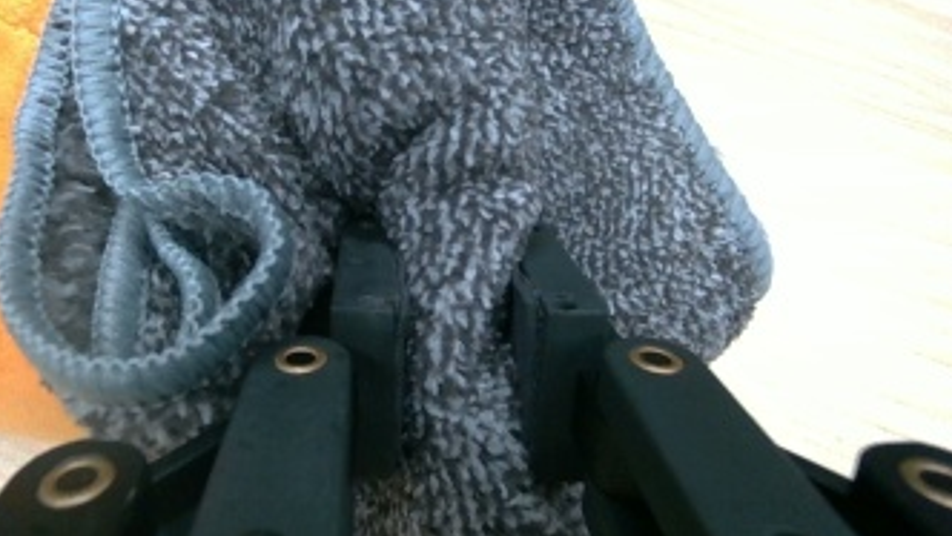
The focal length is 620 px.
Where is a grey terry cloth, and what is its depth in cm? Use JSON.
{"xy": [342, 44], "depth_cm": 8.5}
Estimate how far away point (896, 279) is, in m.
0.185
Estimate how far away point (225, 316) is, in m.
0.081
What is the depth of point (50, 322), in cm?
8.3
